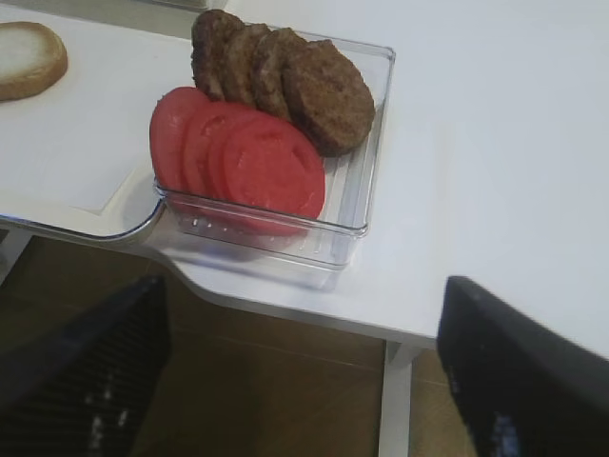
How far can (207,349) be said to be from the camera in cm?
108.7

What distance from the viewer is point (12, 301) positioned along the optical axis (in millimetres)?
1131

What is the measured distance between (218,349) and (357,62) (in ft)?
2.845

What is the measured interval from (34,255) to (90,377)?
131.5 centimetres

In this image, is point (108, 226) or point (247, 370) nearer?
point (108, 226)

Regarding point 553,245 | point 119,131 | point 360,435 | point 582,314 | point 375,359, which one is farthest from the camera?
point 375,359

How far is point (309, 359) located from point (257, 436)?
0.198 m

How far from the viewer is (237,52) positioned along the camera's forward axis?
33.1 cm

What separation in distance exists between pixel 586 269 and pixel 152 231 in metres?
0.298

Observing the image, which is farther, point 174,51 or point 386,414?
point 386,414

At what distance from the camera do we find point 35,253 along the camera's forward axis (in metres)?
1.214

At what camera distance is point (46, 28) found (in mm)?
413

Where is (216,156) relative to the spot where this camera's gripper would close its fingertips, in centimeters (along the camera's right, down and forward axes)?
(-5.6, -6.1, 16.7)

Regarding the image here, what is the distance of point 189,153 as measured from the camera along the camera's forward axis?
28.6cm

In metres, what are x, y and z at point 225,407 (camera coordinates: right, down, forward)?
(-0.176, 0.420, 1.013)

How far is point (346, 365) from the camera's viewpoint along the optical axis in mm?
1081

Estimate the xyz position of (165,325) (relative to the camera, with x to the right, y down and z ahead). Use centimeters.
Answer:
(-3.6, 2.8, 11.8)

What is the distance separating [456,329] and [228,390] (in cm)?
101.5

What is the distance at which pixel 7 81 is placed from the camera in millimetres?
365

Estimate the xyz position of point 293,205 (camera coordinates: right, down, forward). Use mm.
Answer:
(-9, -6, 310)

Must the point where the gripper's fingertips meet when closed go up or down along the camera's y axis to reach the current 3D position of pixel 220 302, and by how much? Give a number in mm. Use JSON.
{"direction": "down", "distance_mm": 32}

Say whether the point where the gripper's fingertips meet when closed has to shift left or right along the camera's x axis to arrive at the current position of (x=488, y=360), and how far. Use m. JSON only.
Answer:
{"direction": "right", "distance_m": 0.037}

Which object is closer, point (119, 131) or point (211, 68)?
point (211, 68)

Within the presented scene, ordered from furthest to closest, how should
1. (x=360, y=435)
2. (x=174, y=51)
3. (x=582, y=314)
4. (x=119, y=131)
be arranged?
1. (x=360, y=435)
2. (x=174, y=51)
3. (x=119, y=131)
4. (x=582, y=314)

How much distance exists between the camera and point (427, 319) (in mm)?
293

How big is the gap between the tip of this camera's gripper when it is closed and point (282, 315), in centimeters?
18.1

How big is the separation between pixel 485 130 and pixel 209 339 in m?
0.881
